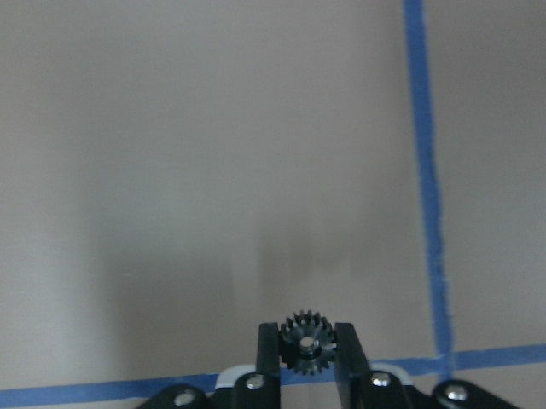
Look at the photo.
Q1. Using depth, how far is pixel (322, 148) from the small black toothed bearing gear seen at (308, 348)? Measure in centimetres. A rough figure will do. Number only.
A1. 10

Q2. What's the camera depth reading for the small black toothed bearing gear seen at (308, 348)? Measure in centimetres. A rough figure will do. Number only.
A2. 14

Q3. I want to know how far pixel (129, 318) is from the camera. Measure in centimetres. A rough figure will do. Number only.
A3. 20

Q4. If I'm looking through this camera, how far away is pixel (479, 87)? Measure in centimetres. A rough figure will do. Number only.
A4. 19

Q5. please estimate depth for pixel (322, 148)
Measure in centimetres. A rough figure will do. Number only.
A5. 19

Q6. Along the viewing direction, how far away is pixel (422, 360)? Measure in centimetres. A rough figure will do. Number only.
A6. 20

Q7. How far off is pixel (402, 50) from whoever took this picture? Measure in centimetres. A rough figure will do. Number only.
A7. 19

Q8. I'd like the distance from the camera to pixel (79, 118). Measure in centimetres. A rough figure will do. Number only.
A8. 19

